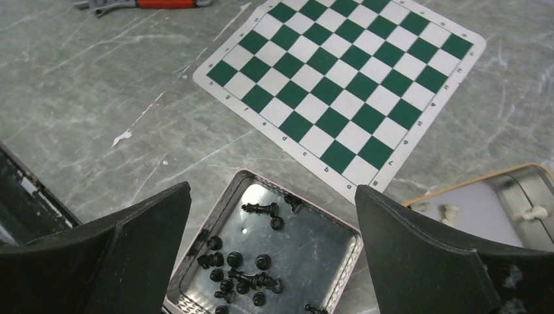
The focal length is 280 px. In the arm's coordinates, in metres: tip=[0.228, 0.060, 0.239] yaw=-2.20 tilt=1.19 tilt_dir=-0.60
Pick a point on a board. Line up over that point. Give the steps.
Board: pixel (339, 72)
Where the gripper would land: (289, 226)
Error right in the image: about 0.077 m
Error up in the image: about 0.231 m
Image right, in the arm's axes = (cos(yaw), sin(yaw)) = (cos(-2.20), sin(-2.20)) = (-0.589, -0.808)
Image up, in the arm's axes = (-sin(yaw), cos(yaw)) = (0.808, -0.589)
Move = error right * image right + error up * image up = 0.077 * (-0.589, -0.808) + 0.231 * (0.808, -0.589) = (0.141, -0.198) m
Goal = tip + move = (0.228, 0.060) + (0.141, -0.198) = (0.369, -0.138) m
Length of the move = sqrt(0.141^2 + (-0.198)^2) = 0.243 m
Lined up before moving (within 0.02 m)? 0.243 >= 0.02, so no
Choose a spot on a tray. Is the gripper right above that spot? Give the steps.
Tray: pixel (314, 248)
Where the gripper would land: (289, 226)
Error right in the image: about 0.031 m
Error up in the image: about -0.028 m
Image right, in the arm's axes = (cos(yaw), sin(yaw)) = (cos(-2.20), sin(-2.20)) = (-0.589, -0.808)
Image up, in the arm's axes = (-sin(yaw), cos(yaw)) = (0.808, -0.589)
Move = error right * image right + error up * image up = 0.031 * (-0.589, -0.808) + (-0.028) * (0.808, -0.589) = (-0.041, -0.009) m
Goal = tip + move = (0.228, 0.060) + (-0.041, -0.009) = (0.187, 0.051) m
Length of the move = sqrt((-0.041)^2 + (-0.009)^2) = 0.042 m
Lined up (within 0.02 m)? 0.042 >= 0.02, so no
